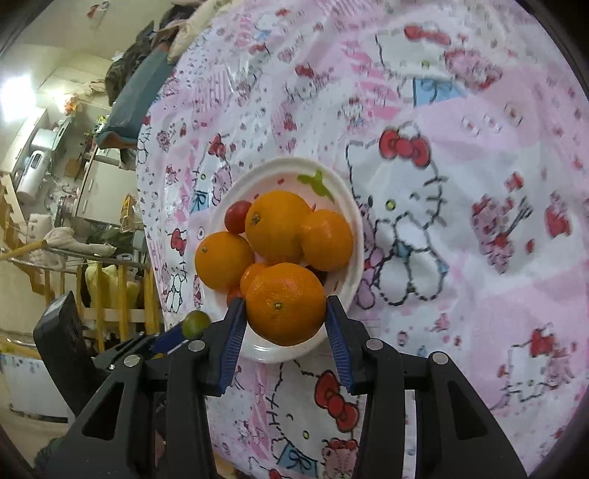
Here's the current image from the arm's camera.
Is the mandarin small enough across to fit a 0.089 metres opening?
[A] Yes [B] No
A
